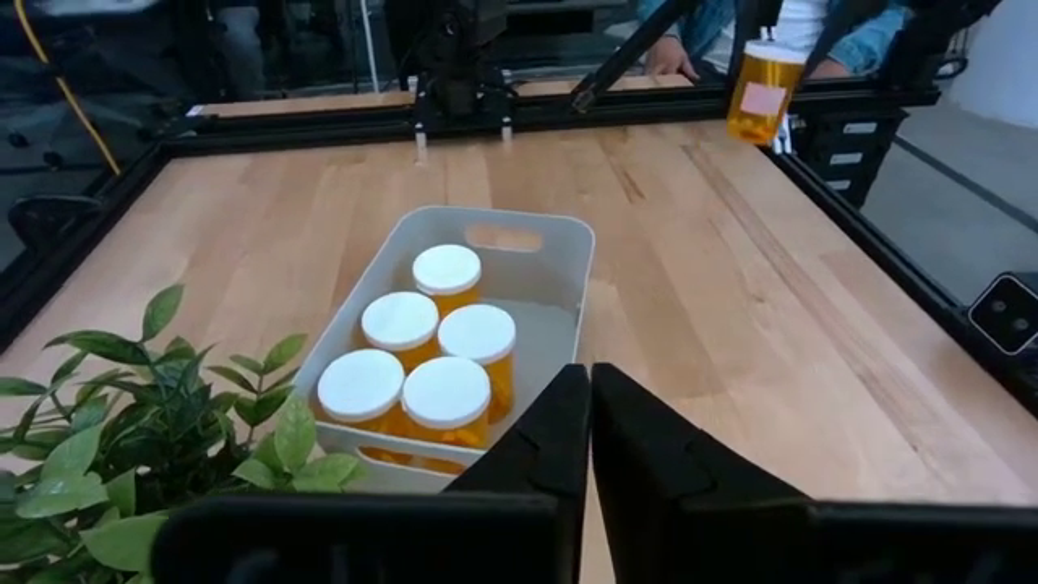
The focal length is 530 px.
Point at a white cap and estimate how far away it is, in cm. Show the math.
Pixel: (448, 382)
Edge pixels: (403, 393), (490, 393)
Size in the image = 490 − 403 = 87 px
Physical size ≈ 4.2 cm
Distance from the camera = focal length × physical size / size in the image = 530 × 4.2 / 87 = 25.6 cm
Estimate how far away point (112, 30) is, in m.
1.301
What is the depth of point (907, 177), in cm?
180.3
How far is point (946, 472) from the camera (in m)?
0.285
